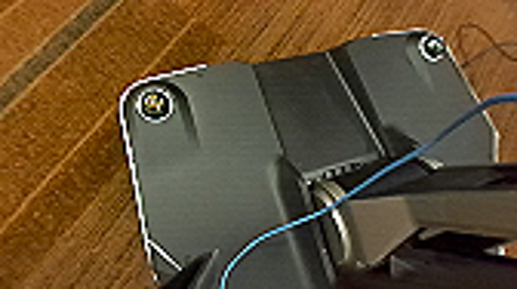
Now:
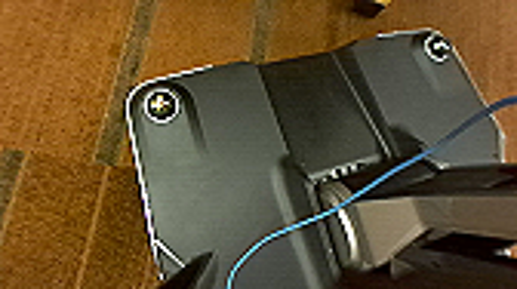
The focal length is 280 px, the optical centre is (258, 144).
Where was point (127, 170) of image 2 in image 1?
hidden
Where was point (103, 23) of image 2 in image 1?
out of view
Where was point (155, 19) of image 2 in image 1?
out of view
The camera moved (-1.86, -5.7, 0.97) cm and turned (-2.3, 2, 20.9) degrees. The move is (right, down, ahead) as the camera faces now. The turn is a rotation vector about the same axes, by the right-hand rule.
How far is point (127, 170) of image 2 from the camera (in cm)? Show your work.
Same point in image 1: hidden, so can't triangulate
Depth ≈ 66.4 cm
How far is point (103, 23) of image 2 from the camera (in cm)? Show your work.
Same point in image 1: out of view, so can't triangulate
Depth ≈ 71.9 cm
